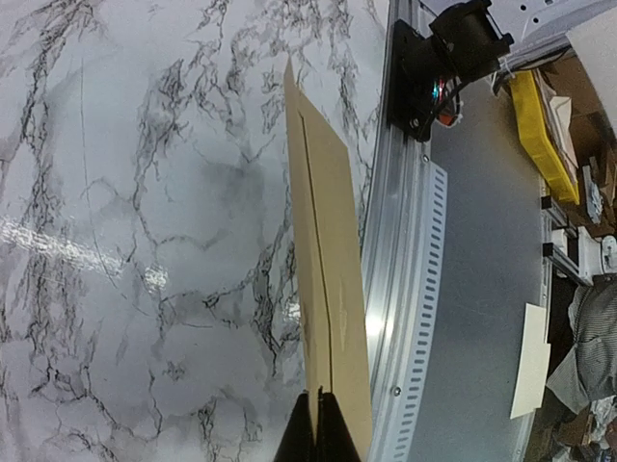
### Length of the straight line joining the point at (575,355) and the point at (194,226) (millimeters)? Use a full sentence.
The real-world distance between the point at (575,355) and the point at (194,226) is approximately 988 millimeters.

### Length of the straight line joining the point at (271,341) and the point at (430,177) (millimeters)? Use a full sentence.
The real-world distance between the point at (271,341) and the point at (430,177) is approximately 272 millimeters.

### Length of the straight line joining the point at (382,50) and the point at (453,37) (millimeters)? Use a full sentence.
The real-world distance between the point at (382,50) and the point at (453,37) is approximately 108 millimeters.

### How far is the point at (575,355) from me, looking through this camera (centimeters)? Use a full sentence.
The point at (575,355) is at a depth of 67.0 centimeters.

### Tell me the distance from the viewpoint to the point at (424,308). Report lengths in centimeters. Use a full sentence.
Along the camera's viewing axis, the point at (424,308) is 35.3 centimeters out.

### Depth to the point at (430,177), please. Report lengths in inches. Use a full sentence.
In camera coordinates, the point at (430,177) has a depth of 15.1 inches.

